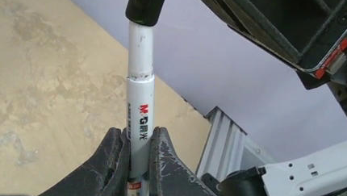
Seen from the camera, the pen at (141, 99) lies at a depth of 118 millimetres.
Between point (53, 108) and point (318, 141), the one that comes first in depth is point (53, 108).
Comparing point (303, 120) and point (175, 146), the smaller distance from the camera belongs to point (175, 146).
The Euclidean distance from point (282, 73) to the pen at (141, 99) measures 657 millimetres.
Seen from the camera, point (83, 8) lies at a depth of 768 millimetres.
Measured from the camera, point (218, 113) is 815 millimetres away.
Point (282, 73) is at a depth of 729 millimetres.
